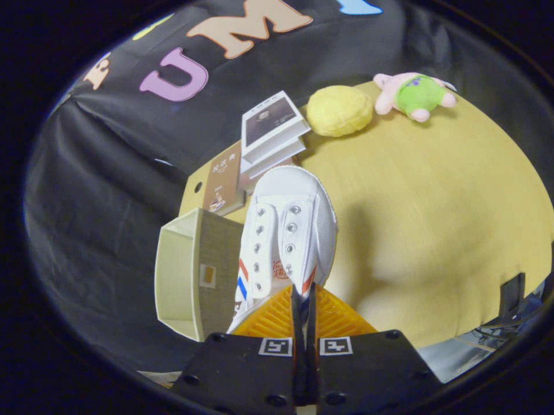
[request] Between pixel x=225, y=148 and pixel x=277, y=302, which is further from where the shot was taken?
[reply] I'd go with pixel x=225, y=148.
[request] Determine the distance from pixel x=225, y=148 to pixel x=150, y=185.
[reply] Looks like 18 inches.
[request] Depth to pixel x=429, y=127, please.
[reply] 11 inches or so.
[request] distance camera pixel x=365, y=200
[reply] 13 inches or so.
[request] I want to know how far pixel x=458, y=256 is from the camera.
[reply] Looks like 7 inches.
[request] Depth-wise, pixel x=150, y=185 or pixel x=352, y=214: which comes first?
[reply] That's pixel x=352, y=214.
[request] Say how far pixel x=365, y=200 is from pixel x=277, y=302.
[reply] Approximately 11 inches.
